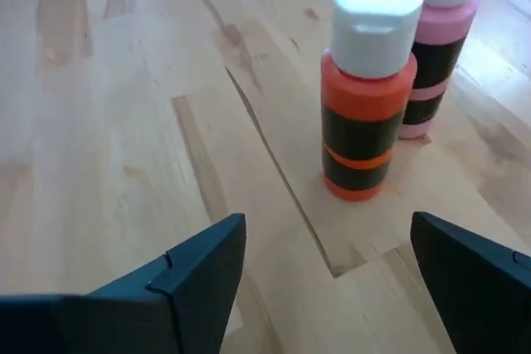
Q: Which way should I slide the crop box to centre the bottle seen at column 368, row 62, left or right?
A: Right.
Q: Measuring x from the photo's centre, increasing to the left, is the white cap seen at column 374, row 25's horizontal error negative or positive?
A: Negative.
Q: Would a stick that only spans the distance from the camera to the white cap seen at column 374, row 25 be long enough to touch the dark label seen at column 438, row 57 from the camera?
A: No.
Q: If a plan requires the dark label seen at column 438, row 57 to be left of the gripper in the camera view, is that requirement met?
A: No.
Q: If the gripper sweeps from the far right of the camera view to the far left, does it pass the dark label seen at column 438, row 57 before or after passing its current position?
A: Before.
